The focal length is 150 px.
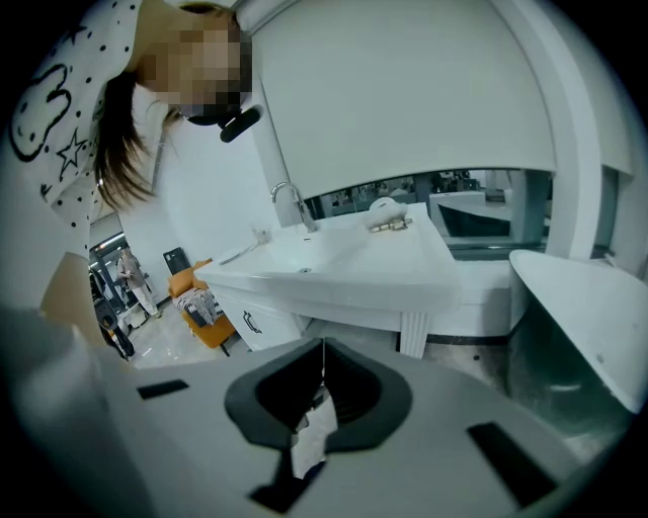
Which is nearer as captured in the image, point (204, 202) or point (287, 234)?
point (287, 234)

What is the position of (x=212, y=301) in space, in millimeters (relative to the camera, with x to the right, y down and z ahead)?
(-860, 328, 981)

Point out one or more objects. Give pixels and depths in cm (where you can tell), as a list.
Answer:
- white tub (588,314)
- faucet (306,217): 67.9 cm

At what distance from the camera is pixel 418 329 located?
241 millimetres

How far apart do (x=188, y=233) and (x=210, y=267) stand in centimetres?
194.3

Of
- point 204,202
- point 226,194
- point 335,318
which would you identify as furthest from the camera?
point 204,202

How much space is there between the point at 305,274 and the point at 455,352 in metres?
1.088

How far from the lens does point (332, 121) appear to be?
2.200ft

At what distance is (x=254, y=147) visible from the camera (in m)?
0.752

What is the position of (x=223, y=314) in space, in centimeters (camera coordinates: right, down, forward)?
(-79.3, 42.9, 101.8)

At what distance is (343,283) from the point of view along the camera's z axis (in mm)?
238

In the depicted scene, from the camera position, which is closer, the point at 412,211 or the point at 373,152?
the point at 412,211

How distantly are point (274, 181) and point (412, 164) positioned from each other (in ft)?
2.584

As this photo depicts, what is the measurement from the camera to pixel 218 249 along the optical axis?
1.507 metres

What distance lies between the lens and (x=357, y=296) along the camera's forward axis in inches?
9.27

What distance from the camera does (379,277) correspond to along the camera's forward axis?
0.224 metres

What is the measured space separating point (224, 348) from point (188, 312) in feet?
1.335

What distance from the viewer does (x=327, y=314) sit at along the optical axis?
1.108ft
